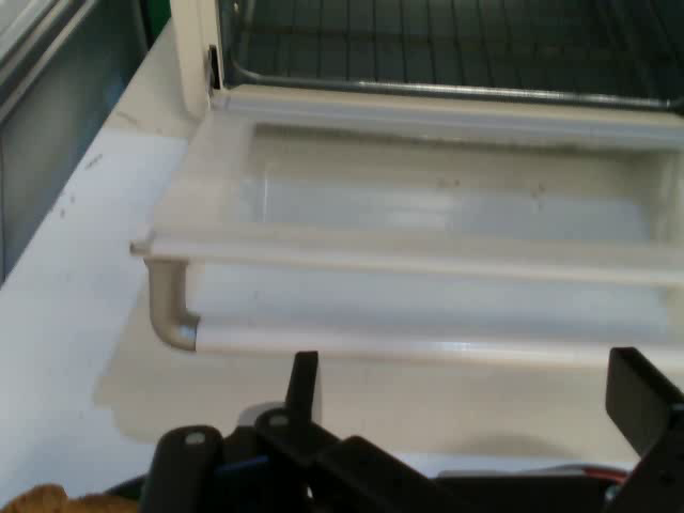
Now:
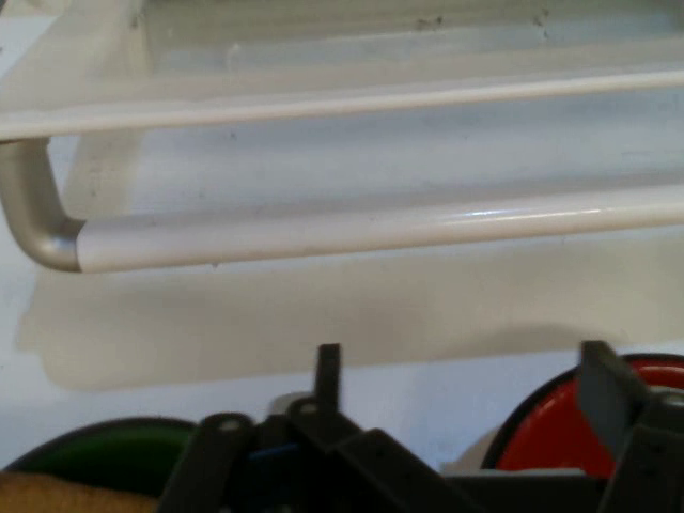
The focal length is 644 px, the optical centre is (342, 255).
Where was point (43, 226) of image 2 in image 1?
[176, 317]
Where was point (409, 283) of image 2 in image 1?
[416, 391]
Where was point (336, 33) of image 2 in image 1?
[374, 181]
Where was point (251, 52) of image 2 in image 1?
[306, 187]
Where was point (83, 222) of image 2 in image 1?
[199, 317]
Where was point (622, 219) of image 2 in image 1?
[584, 366]
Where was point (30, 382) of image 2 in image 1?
[102, 433]
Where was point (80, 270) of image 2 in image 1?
[195, 351]
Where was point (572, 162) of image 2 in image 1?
[552, 310]
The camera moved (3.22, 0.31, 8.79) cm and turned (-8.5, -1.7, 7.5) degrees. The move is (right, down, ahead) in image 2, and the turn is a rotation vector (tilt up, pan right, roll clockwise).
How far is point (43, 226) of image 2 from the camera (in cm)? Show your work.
Match in image 1: (176, 317)
Lens distortion: small
Corrected for the turn = (176, 317) rotated by (8.5, 1.7, -7.5) degrees = (200, 241)
Shift in x = 200 - 43 = 157 px
Pixels from centre = 200 - 342 = -142 px
Depth = (focal length * move right - pixels from centre * move ahead) / shift = (644 * 3.22 - (-142) * 8.79) / 157 = (2073.68 - (-1248.18)) / 157 = 3321.86 / 157 = 21.2 cm
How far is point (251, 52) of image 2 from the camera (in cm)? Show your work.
Match in image 1: (306, 187)
Lens distortion: small
Corrected for the turn = (306, 187) rotated by (8.5, 1.7, -7.5) degrees = (309, 93)
Shift in x = 309 - 251 = 58 px
Pixels from centre = 309 - 342 = -33 px
Depth = (focal length * move right - pixels from centre * move ahead) / shift = (644 * 3.22 - (-33) * 8.79) / 58 = (2073.68 - (-290.07)) / 58 = 2363.75 / 58 = 40.8 cm
